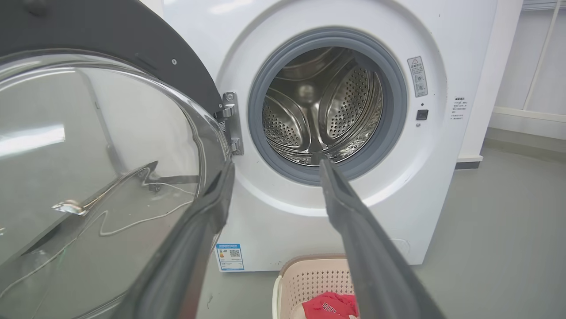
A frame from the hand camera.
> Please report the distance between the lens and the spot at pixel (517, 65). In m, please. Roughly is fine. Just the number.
1.27
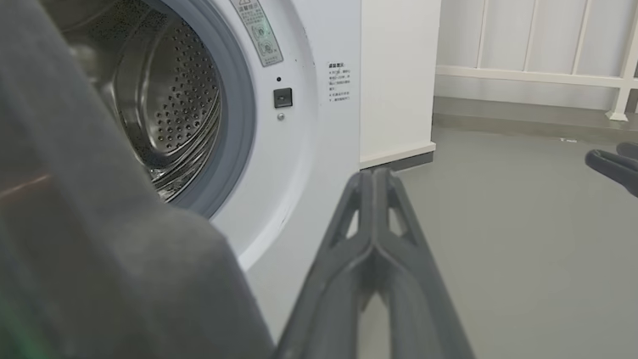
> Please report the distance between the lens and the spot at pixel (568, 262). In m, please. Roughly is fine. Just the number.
0.93
